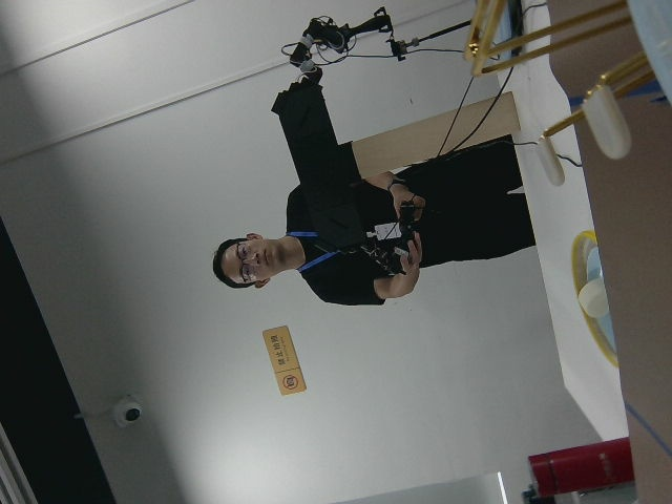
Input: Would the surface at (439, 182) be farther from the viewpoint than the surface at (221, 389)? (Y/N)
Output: N
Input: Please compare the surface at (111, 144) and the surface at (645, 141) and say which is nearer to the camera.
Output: surface at (645, 141)
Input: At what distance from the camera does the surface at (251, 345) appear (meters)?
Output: 2.73
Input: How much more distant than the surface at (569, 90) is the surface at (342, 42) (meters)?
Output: 0.69
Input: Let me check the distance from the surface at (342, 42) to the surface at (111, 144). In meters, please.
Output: 1.79
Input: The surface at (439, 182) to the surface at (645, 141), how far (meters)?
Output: 1.26
